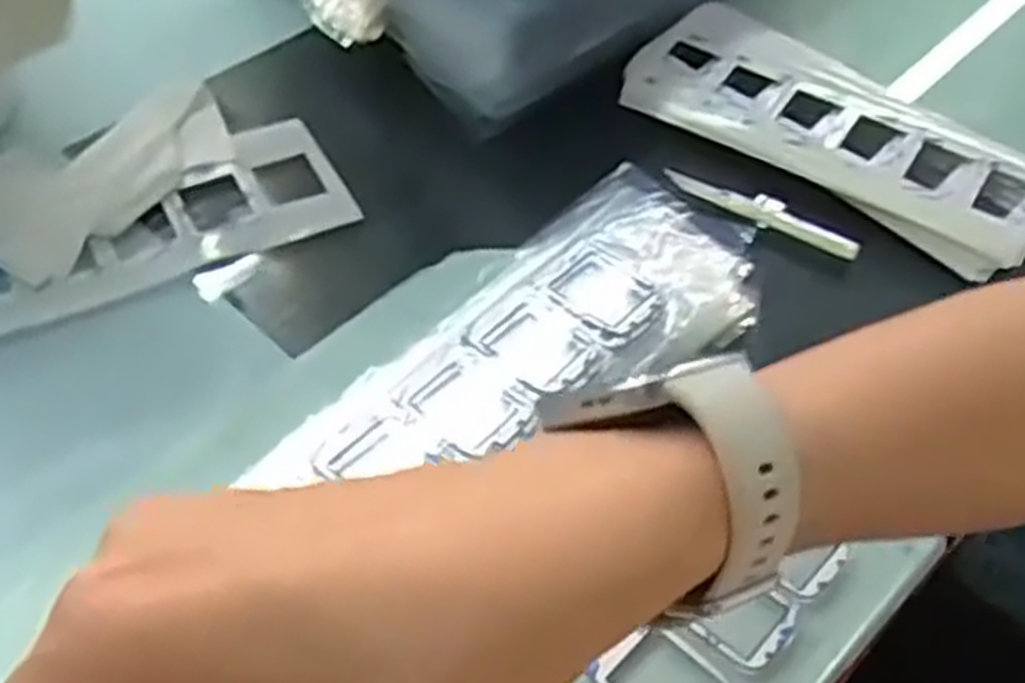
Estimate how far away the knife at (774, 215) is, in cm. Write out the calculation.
Edges: (664, 173), (859, 249)
Actual span across the line of sight ≈ 10.8 cm
Span in the image = √((859 - 664)² + (249 - 173)²) = 209 px
Focal length ≈ 1050 px
Depth = focal length · actual span / span in the image = 1050 · 10.8 / 209 = 54.3 cm
